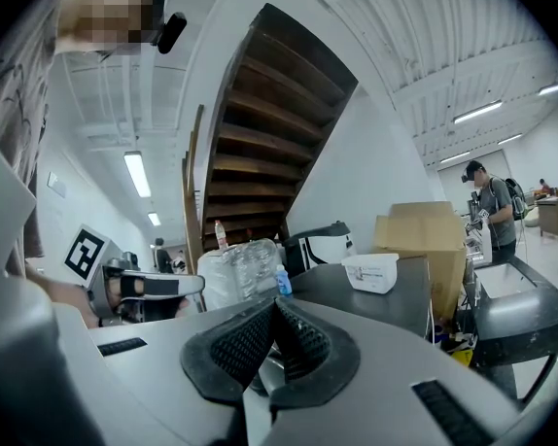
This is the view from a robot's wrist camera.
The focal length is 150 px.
What distance is the point at x=315, y=106 from the camera at?
I'd say 4.0 ft.
Judging from the image, how far is the point at x=196, y=113 from the point at x=324, y=288?
My estimate is 5.3 ft.
does the camera sit more than 7 ft from the point at x=196, y=113
No.
